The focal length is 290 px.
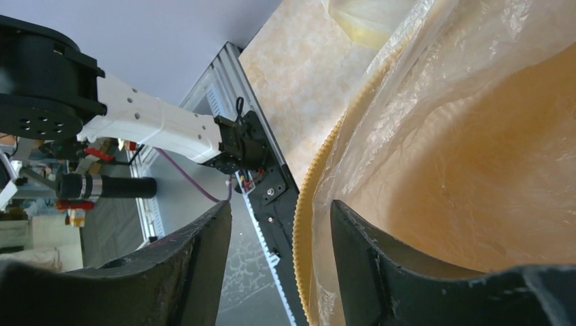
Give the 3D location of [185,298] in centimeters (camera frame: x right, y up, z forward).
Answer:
(-2.8, -3.7, 8.0)

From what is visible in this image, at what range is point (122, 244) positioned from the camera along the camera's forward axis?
302.1 cm

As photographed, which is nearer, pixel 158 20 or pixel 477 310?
pixel 477 310

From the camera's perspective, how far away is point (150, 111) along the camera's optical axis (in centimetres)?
37.0

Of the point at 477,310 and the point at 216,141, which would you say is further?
the point at 216,141

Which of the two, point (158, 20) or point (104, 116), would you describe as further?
point (158, 20)

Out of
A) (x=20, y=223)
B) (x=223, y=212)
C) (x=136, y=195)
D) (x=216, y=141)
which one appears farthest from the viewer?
(x=20, y=223)

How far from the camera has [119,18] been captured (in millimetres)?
565

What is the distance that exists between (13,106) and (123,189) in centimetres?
60.3

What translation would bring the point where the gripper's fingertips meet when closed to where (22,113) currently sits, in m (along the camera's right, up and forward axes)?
(-0.229, 0.066, 0.105)

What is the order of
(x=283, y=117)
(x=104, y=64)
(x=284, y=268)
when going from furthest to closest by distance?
1. (x=104, y=64)
2. (x=283, y=117)
3. (x=284, y=268)

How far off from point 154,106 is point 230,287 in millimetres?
425

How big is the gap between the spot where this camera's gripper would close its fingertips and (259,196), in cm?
44.9

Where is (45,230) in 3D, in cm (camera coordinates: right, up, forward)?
(-315.1, -84.9, 375.9)

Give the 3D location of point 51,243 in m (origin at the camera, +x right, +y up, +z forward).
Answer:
(-3.037, -1.005, 3.716)

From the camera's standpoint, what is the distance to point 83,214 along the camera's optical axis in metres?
3.863

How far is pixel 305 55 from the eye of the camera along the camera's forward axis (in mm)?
555

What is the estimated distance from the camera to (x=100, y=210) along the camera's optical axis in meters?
3.523

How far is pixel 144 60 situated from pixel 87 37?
4.54 inches

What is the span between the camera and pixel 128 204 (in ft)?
9.954

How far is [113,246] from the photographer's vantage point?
3176mm

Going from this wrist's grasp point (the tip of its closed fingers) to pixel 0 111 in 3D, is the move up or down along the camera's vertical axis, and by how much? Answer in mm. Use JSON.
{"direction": "up", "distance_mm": 66}

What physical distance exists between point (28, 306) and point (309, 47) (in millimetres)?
571

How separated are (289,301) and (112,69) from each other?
617 millimetres

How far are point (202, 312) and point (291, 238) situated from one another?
0.448 meters

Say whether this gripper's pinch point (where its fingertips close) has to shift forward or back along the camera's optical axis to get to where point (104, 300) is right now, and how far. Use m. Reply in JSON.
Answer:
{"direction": "back", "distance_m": 0.102}

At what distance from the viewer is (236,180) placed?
0.645 metres
